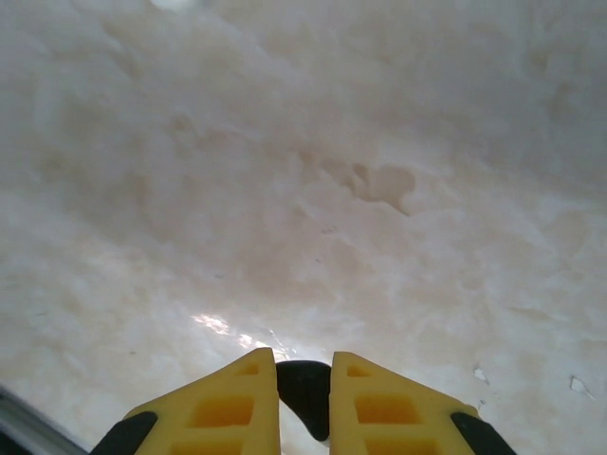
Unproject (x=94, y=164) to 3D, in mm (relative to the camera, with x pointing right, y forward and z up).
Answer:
(-159, 282, 51)

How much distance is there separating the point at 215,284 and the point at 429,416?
8.48 inches

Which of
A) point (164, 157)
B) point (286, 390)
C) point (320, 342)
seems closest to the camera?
point (286, 390)

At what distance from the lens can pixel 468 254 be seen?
22.2cm

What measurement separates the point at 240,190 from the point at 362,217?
8.5 centimetres

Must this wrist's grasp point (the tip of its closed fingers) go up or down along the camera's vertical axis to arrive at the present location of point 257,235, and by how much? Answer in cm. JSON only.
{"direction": "up", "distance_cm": 3.3}

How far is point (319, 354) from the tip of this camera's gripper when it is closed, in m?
0.161

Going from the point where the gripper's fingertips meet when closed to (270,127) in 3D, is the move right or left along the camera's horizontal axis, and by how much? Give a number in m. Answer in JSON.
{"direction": "left", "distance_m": 0.022}

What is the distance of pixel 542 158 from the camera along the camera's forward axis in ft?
0.690

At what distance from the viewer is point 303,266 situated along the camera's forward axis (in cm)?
24.7

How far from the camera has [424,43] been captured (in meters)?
0.222

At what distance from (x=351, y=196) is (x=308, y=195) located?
0.028m

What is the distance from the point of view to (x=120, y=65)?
0.894 feet

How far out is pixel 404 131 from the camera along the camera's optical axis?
22.8cm

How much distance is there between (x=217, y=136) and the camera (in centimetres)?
25.7

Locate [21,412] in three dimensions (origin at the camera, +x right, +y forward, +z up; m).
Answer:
(-0.237, 0.310, -0.152)

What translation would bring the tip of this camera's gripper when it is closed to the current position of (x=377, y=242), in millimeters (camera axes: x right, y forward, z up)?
(45, 141, 29)

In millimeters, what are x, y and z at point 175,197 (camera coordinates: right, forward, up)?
(-91, 266, 24)

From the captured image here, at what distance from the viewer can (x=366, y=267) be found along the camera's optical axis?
237 mm

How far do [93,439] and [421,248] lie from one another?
293 mm

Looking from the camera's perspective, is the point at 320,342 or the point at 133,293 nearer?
the point at 320,342

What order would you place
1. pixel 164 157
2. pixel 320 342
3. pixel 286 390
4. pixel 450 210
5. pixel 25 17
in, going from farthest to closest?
pixel 25 17, pixel 164 157, pixel 320 342, pixel 450 210, pixel 286 390

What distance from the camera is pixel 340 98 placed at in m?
0.236

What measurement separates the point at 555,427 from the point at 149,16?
375 mm

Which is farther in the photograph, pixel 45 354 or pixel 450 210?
pixel 45 354

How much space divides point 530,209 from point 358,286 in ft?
0.363

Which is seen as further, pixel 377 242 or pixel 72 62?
pixel 72 62
